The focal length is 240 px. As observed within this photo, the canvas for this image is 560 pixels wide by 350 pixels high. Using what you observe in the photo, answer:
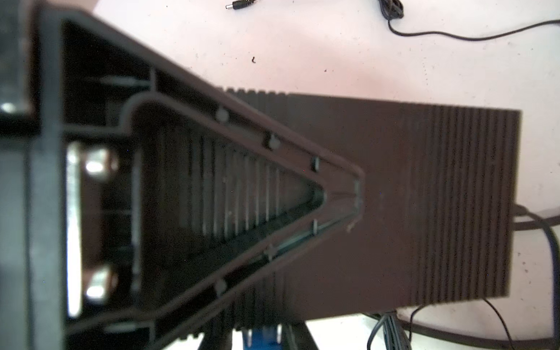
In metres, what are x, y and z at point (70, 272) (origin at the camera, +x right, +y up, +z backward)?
(-0.036, -0.016, -0.038)

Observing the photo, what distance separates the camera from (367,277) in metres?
0.083

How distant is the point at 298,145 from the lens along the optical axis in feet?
0.213

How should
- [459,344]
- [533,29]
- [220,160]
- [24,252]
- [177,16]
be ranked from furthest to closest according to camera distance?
1. [177,16]
2. [533,29]
3. [459,344]
4. [220,160]
5. [24,252]

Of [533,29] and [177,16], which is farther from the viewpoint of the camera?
[177,16]

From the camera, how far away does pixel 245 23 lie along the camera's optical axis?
29.3 centimetres

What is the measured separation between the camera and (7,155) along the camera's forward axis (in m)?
0.033

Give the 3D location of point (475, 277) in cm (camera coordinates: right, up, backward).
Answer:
(6.9, -3.4, -9.7)

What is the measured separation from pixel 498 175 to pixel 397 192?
42mm

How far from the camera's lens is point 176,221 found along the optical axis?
60 millimetres

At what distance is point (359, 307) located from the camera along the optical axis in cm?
8.4

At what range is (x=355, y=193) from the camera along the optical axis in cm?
7.5

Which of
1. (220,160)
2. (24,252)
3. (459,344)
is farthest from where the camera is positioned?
(459,344)

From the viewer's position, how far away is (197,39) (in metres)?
0.297

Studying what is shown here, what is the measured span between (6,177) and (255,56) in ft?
0.918

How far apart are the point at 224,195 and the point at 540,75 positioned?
30.6 cm

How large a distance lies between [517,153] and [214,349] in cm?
12.0

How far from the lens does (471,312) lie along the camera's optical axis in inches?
8.06

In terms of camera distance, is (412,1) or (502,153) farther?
(412,1)

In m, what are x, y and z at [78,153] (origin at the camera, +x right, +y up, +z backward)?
(-0.034, 0.003, -0.037)

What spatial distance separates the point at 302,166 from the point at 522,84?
10.77 inches

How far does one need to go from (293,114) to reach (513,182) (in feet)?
0.283

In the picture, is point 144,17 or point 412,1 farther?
point 144,17
